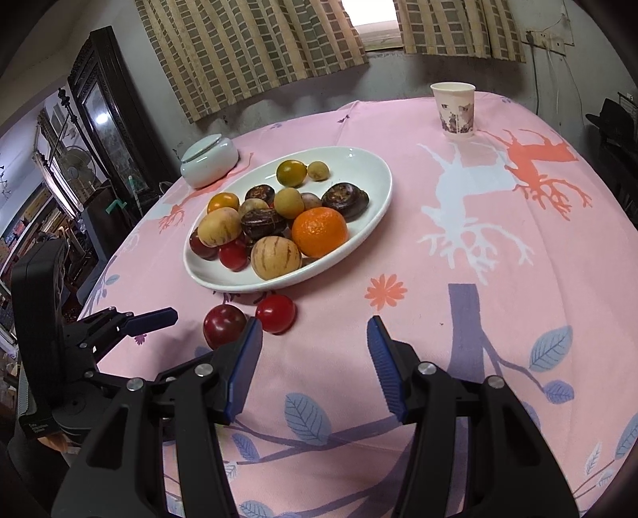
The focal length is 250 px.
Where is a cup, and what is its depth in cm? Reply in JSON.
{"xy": [455, 98], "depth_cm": 24.9}
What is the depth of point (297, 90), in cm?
88.2
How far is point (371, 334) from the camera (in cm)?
11.6
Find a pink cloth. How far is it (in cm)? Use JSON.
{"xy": [508, 222], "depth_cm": 17.6}
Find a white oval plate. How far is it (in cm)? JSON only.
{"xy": [355, 166], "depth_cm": 29.4}
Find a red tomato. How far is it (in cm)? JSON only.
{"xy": [275, 312], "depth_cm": 18.2}
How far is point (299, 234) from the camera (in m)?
0.20
